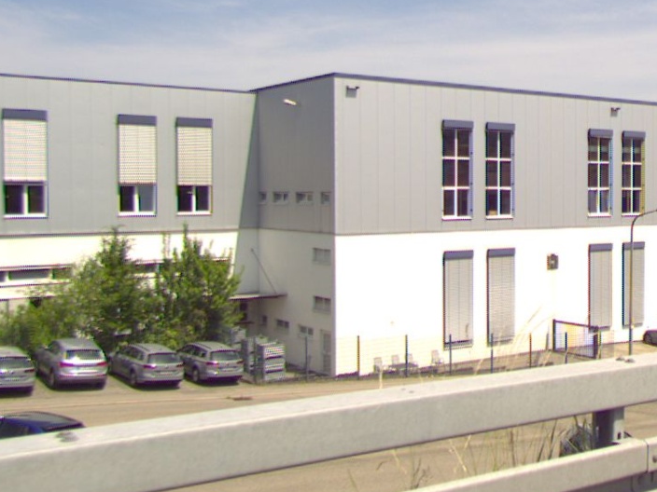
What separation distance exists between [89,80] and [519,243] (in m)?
24.7

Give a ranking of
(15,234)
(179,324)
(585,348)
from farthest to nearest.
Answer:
(585,348) > (15,234) > (179,324)

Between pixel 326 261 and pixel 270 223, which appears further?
pixel 270 223

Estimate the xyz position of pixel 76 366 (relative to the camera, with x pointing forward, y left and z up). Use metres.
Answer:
(37.41, 8.98, -4.25)

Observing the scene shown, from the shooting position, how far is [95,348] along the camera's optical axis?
38392mm

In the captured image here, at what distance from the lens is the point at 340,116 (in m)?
47.9

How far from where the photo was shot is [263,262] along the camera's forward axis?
2216 inches

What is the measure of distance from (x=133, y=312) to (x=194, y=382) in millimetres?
4971

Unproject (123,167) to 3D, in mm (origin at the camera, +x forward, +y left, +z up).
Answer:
(53300, 10567, 4123)

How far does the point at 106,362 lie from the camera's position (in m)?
41.3

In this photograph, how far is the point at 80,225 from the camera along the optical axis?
173 ft

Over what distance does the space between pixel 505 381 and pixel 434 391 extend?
208 inches

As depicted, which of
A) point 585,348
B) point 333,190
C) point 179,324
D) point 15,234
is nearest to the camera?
point 179,324

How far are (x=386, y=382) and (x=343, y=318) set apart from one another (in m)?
7.21

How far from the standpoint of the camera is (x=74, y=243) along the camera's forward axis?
5254cm

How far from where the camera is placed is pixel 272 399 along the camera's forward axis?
37.6 meters

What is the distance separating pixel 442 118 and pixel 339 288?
35.0 ft

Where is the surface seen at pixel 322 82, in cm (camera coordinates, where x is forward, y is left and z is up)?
(4876, 21, 813)

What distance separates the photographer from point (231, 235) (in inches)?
2217

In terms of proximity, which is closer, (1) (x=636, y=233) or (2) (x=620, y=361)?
(2) (x=620, y=361)

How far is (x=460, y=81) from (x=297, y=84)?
8.84m

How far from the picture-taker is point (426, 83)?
5022cm

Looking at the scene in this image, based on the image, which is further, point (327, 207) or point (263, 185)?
point (263, 185)
